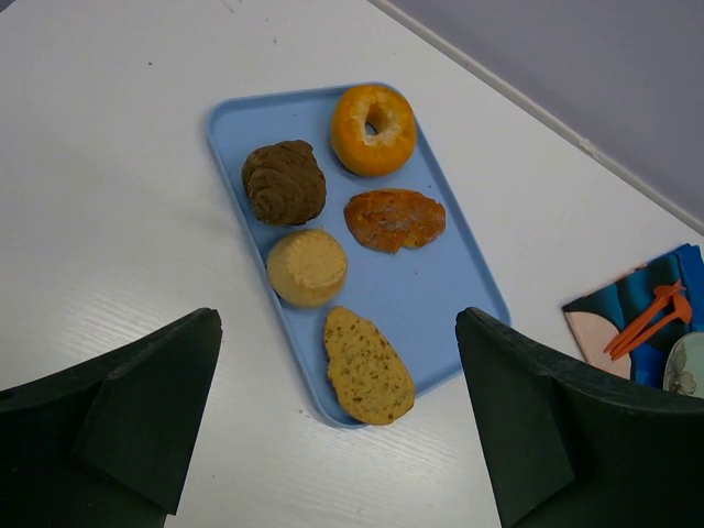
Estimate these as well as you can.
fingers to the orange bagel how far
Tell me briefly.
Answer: About 0.321 m straight-line.
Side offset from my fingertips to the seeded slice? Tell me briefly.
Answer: Just about 0.017 m right.
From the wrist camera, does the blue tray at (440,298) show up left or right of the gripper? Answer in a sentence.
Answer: It's right for the blue tray.
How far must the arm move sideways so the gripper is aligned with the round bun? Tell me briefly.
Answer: About 0.031 m left.
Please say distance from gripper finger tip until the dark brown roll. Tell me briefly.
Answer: 0.195 m from the fingertips.
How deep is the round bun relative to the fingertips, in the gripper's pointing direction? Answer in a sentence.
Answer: The round bun is 0.129 m ahead.
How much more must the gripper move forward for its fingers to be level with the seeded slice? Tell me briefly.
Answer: Still 0.075 m.
